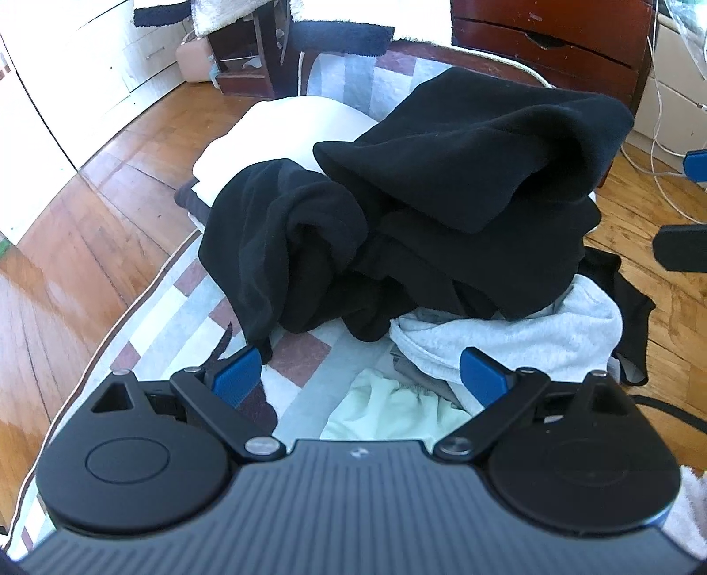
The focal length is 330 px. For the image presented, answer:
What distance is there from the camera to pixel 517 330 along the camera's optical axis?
0.28 m

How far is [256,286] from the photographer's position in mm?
320

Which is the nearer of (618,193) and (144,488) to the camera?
(144,488)

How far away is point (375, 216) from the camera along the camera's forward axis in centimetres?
31.7

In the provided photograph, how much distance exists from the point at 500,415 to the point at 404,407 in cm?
27.0

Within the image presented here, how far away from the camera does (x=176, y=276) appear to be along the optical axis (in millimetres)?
492

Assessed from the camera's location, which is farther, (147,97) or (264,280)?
(147,97)

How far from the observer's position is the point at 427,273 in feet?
0.98

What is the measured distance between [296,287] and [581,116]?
0.29 meters

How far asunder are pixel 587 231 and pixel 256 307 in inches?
14.46

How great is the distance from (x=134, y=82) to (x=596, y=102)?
1.72 meters

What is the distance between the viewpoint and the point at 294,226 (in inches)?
9.86

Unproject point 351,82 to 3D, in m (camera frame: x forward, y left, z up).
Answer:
(0.512, 0.015, 0.384)

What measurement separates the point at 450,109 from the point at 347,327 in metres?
0.28

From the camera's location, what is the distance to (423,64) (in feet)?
1.44

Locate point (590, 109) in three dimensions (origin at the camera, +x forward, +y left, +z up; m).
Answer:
(0.146, -0.148, 0.117)

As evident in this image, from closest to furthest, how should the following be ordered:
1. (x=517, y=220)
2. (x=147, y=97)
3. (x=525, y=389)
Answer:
(x=525, y=389) → (x=517, y=220) → (x=147, y=97)

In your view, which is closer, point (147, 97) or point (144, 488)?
point (144, 488)

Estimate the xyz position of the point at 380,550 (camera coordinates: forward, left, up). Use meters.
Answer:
(0.040, -0.003, -0.041)

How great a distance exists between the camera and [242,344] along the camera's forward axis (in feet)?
1.40

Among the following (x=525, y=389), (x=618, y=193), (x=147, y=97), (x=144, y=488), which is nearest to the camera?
(x=144, y=488)

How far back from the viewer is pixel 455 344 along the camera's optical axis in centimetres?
30.6

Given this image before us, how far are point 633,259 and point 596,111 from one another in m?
0.47
